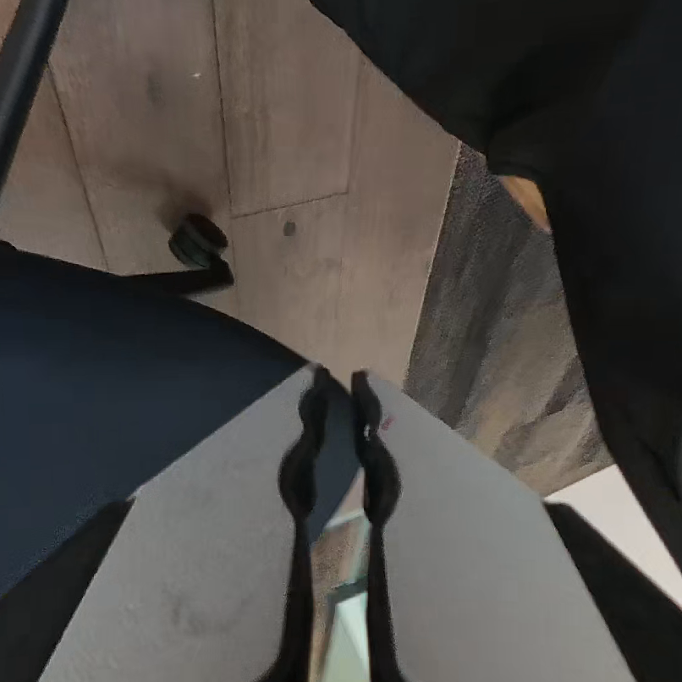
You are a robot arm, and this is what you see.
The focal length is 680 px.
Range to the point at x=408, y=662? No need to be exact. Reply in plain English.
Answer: About 7 cm.
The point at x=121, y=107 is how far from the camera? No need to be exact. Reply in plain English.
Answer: Close to 76 cm.
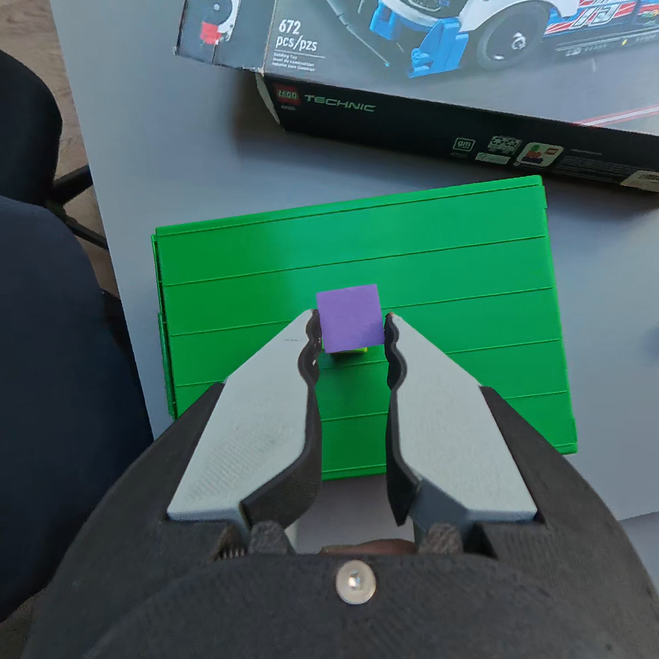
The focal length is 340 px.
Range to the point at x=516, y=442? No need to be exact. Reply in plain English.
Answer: About 7 cm.
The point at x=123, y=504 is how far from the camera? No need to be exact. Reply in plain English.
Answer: Close to 7 cm.
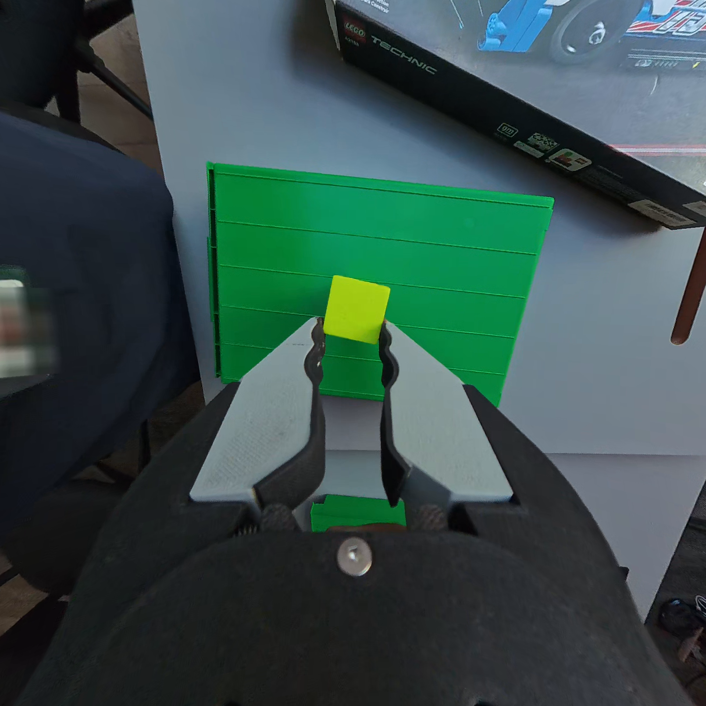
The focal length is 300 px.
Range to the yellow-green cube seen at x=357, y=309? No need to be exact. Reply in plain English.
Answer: About 13 cm.
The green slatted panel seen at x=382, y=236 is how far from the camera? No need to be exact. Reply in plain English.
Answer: Close to 24 cm.
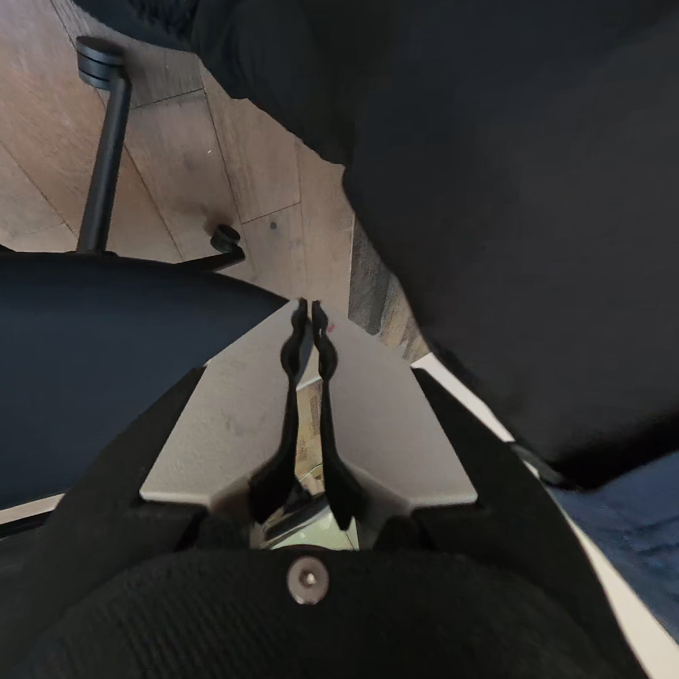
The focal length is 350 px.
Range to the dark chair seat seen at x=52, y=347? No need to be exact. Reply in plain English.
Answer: About 30 cm.
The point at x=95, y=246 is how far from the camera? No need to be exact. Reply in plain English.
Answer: Close to 51 cm.
